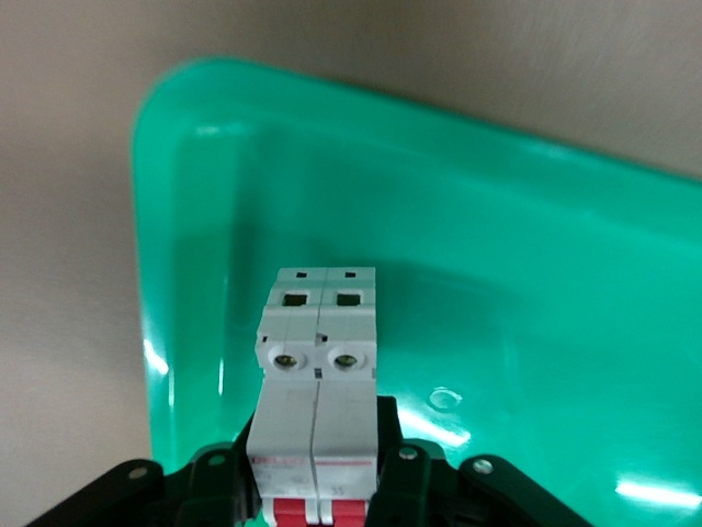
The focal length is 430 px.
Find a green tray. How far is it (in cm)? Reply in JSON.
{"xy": [538, 262], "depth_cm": 16.5}
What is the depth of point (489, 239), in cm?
16.4
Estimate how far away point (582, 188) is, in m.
0.13
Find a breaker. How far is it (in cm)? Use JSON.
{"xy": [313, 438], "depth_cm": 11.8}
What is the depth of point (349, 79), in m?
0.14
